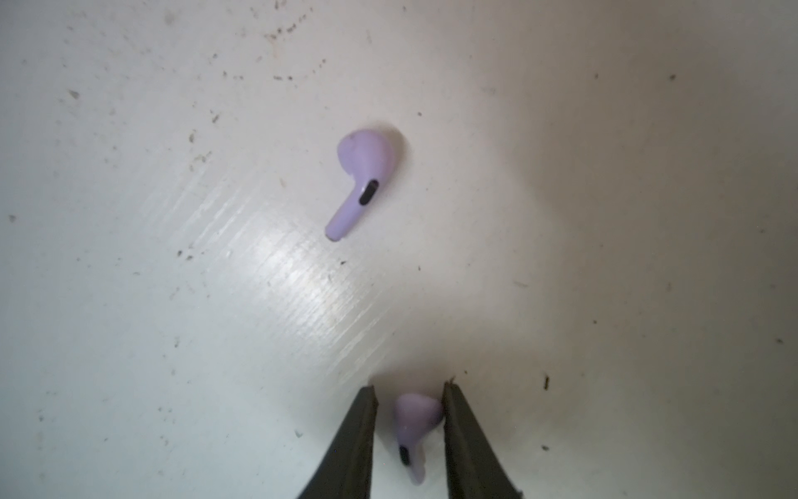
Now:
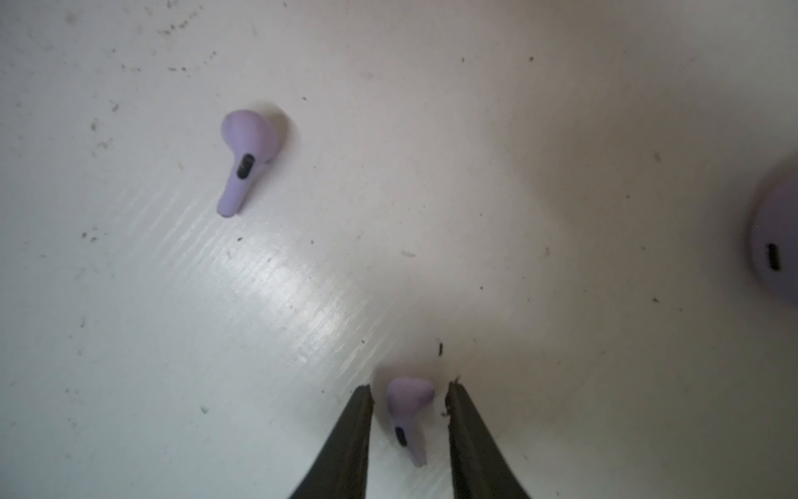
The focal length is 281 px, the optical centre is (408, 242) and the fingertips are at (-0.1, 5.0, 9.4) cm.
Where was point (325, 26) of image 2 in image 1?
[446, 34]
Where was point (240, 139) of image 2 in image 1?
[364, 163]
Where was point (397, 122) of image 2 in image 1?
[519, 142]
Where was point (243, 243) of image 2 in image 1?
[346, 266]
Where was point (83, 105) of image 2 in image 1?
[181, 115]
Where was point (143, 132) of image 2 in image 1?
[244, 146]
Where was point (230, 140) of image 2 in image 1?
[351, 163]
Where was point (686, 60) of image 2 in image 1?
out of view
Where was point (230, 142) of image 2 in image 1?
[350, 164]
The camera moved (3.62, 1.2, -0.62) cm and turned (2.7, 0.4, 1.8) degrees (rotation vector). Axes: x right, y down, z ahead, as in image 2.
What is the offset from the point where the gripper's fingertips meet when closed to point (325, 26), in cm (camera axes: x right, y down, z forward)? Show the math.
In image 1: (446, 34)
Lens distortion: small
With the camera's turn undone = (446, 34) rotated by (-2.7, -0.4, -1.8) degrees = (437, 53)
Parallax in x = 437 - 325 = 112 px
Pixels from centre = 437 - 408 = 29 px
Depth = (focal length * move right - pixels from centre * move ahead) / parallax = (281 * 3.62 - 29 * (-0.62)) / 112 = (1017.22 - (-17.98)) / 112 = 1035.2 / 112 = 9.2 cm
Right of the camera ≈ -2.8 cm
Down from the camera ≈ -6.6 cm
From the fingertips = (right, down, depth) - fingertips = (-2.8, -6.6, 9.2) - (-0.1, 5.0, 9.4) = (-2.7, -11.6, -0.2) cm
Would the fingertips close on that exact spot? no
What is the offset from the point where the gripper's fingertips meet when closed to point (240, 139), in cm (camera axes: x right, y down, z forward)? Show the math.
In image 1: (364, 163)
Lens distortion: small
With the camera's turn undone = (364, 163) rotated by (-2.7, -0.4, -1.8) degrees = (360, 178)
Parallax in x = 360 - 240 = 120 px
Pixels from centre = 360 - 408 = -48 px
Depth = (focal length * move right - pixels from centre * move ahead) / parallax = (281 * 3.62 - (-48) * (-0.62)) / 120 = (1017.22 - 29.76) / 120 = 987.46 / 120 = 8.2 cm
Right of the camera ≈ -5.0 cm
Down from the camera ≈ -2.8 cm
From the fingertips = (right, down, depth) - fingertips = (-5.0, -2.8, 8.2) - (-0.1, 5.0, 9.4) = (-4.9, -7.8, -1.2) cm
Would the fingertips close on that exact spot? no
